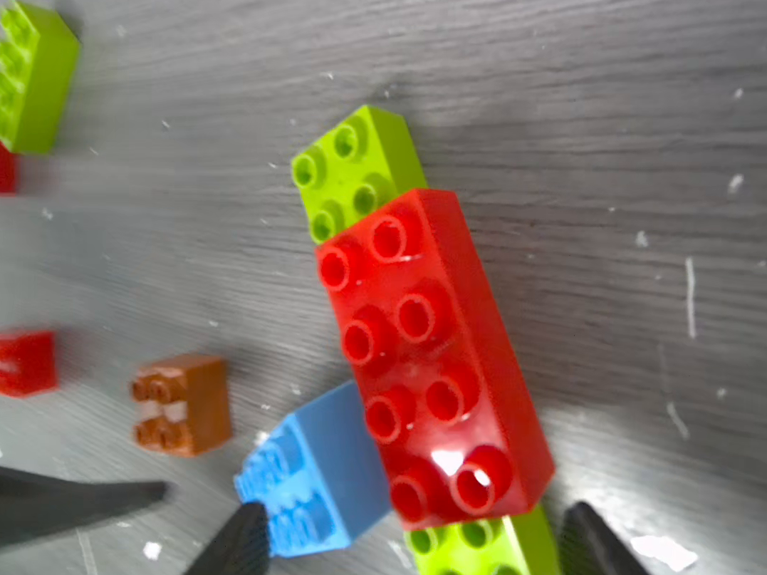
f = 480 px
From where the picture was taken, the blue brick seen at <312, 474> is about 114 mm away.
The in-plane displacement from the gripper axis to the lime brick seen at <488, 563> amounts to 14 mm right and 20 mm down.
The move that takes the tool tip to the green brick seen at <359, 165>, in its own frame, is 18 mm left, 49 mm up and 63 mm forward.
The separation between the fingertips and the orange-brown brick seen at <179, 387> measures 128 mm.
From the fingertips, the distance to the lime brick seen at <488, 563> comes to 25 mm.
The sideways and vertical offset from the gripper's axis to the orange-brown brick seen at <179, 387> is 94 mm left and 37 mm down.
